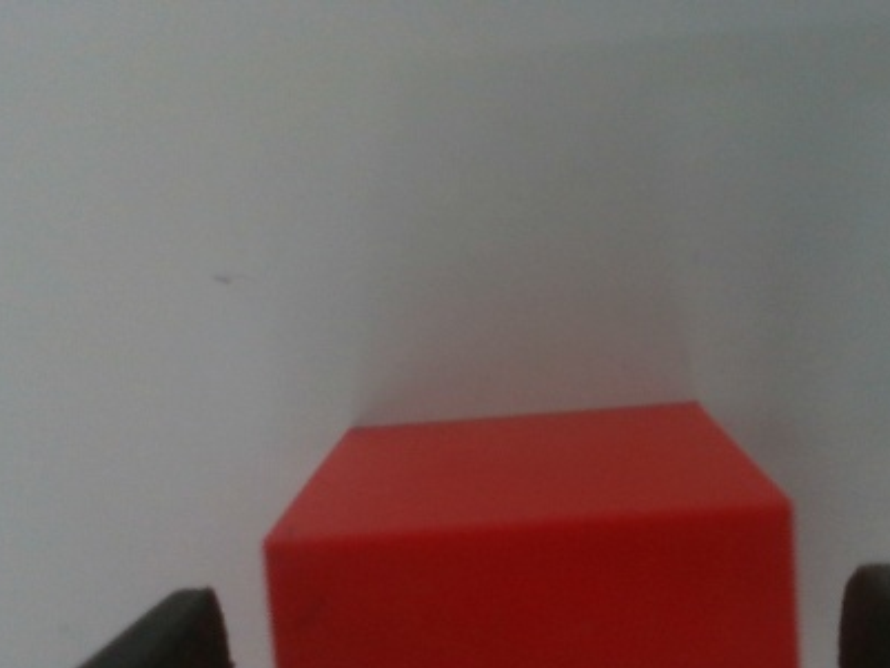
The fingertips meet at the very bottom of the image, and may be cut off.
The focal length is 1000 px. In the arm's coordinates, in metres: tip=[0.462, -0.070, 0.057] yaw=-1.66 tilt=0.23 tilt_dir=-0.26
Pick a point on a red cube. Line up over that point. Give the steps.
Red cube: pixel (533, 600)
Where the gripper would land: (543, 661)
Error right in the image ≈ -0.002 m
Error up in the image ≈ 0.015 m
Image right, in the arm's axes = (cos(yaw), sin(yaw)) = (cos(-1.66), sin(-1.66)) = (-0.089, -0.996)
Image up, in the arm's axes = (-sin(yaw), cos(yaw)) = (0.996, -0.089)
Move = error right · image right + error up · image up = -0.002 · (-0.089, -0.996) + 0.015 · (0.996, -0.089) = (0.015, 0.001) m
Goal = tip + move = (0.462, -0.070) + (0.015, 0.001) = (0.477, -0.069) m
Length of the move = √(0.015² + 0.001²) = 0.015 m
Lined up to begin with (within 0.02 m)? 0.015 < 0.02, so yes
